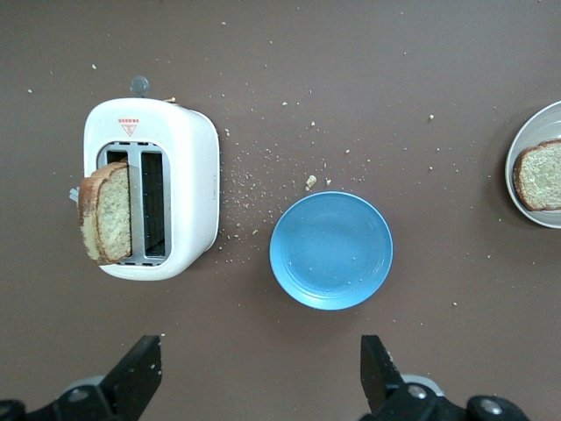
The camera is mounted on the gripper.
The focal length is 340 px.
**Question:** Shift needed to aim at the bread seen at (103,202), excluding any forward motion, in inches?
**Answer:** left 7.0 inches, then up 2.3 inches

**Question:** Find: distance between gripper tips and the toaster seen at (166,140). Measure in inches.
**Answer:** 11.6 inches

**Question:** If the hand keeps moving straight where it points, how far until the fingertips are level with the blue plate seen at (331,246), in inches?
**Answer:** 15.8 inches

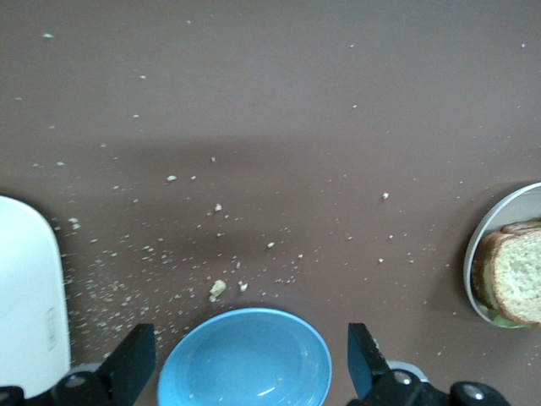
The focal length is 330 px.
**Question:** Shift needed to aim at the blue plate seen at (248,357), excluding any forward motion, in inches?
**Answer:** left 0.7 inches, then down 5.3 inches

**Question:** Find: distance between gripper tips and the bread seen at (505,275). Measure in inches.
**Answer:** 14.7 inches

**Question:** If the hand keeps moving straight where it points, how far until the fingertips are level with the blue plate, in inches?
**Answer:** 8.2 inches

